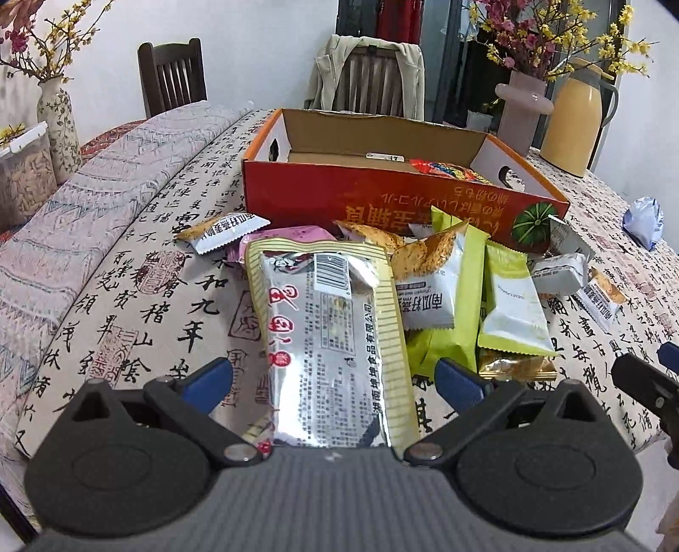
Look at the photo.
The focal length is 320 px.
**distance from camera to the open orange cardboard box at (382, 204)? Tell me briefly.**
Its depth is about 26.6 centimetres.

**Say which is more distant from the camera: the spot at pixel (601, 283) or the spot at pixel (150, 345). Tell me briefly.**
The spot at pixel (601, 283) sits farther back.

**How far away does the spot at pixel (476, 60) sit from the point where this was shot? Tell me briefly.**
Somewhere near 238.3 centimetres.

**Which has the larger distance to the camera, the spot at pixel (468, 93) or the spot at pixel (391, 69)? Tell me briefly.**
My answer is the spot at pixel (468, 93).

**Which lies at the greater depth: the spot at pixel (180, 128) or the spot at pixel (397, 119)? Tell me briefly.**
Probably the spot at pixel (180, 128).

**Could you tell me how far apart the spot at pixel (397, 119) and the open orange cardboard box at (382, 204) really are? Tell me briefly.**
roughly 23.0 centimetres

